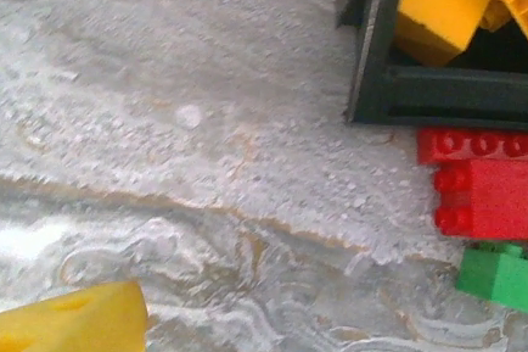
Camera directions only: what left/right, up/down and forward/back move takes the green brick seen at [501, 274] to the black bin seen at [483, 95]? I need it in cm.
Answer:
left: 0.7 cm; up: 7.0 cm; forward: 0.2 cm
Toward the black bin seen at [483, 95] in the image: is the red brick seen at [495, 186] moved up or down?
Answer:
up
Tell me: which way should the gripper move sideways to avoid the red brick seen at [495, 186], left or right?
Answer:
left
